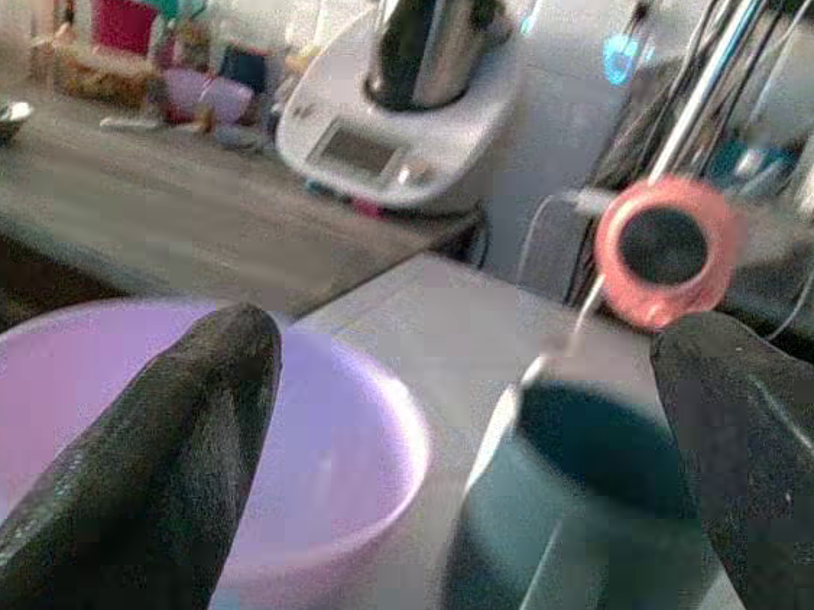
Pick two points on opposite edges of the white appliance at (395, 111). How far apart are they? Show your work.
True span ≈ 29.7 cm
Opposite edges: (292, 96), (500, 128)
Span in pixels = √((500 - 292)² + (128 - 96)²) = 210 px
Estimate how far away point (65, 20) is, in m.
0.971
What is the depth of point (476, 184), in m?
0.804
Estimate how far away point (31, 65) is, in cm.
81.8
